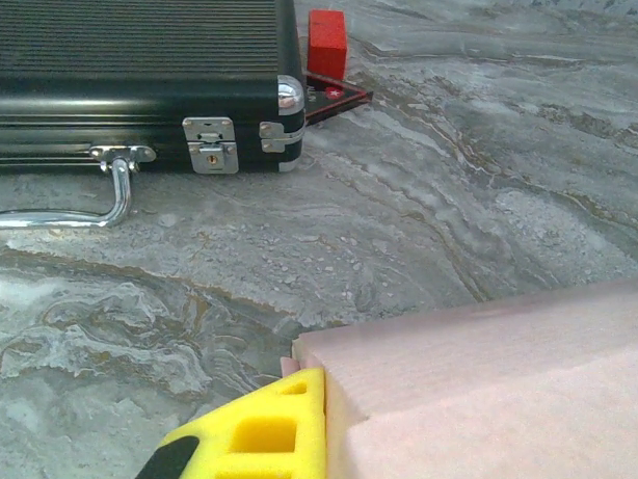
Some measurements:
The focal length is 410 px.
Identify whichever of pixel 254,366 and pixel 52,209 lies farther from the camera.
pixel 52,209

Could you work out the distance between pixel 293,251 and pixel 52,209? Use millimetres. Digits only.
145

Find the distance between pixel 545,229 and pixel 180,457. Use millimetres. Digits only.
258

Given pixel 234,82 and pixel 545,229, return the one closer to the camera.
pixel 234,82

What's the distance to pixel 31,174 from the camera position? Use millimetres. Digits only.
244

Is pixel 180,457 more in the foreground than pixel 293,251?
Yes

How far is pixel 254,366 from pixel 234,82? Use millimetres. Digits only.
146

